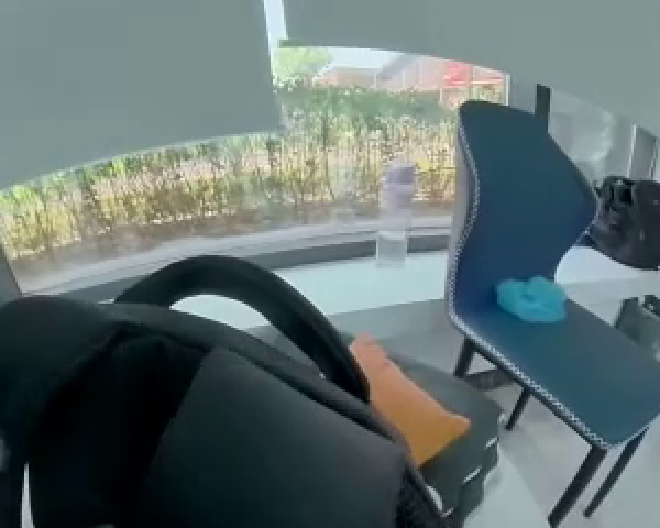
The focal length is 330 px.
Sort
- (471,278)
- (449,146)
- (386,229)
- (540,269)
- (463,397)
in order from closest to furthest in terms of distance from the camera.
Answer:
(463,397) < (471,278) < (540,269) < (386,229) < (449,146)

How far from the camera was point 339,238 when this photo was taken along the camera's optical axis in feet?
3.70

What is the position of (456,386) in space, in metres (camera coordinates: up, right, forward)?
(-0.206, 0.236, 0.580)

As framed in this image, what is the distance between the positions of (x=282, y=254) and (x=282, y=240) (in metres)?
0.07

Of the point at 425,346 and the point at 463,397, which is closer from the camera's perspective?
the point at 463,397

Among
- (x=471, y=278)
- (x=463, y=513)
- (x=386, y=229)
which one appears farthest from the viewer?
(x=386, y=229)

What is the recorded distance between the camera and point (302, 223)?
45.32 inches

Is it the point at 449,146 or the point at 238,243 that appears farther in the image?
the point at 449,146

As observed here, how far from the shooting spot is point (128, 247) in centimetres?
94.9

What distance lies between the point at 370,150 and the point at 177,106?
0.64m

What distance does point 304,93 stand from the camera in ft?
3.25

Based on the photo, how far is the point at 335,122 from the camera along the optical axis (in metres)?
1.07

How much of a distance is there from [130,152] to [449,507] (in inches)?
36.31

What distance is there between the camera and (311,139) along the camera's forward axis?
3.480 feet

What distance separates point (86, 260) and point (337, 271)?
0.80 m

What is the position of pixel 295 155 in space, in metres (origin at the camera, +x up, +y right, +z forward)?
(0.341, -0.096, 1.068)

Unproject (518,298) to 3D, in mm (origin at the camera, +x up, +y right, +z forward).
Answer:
(-57, 423, 743)

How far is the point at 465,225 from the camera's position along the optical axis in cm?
60.9

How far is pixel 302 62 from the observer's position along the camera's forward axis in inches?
37.69

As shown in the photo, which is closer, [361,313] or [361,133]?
[361,313]

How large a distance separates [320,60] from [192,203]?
1.853ft

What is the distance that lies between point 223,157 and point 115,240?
42.4 cm

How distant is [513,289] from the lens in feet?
2.49
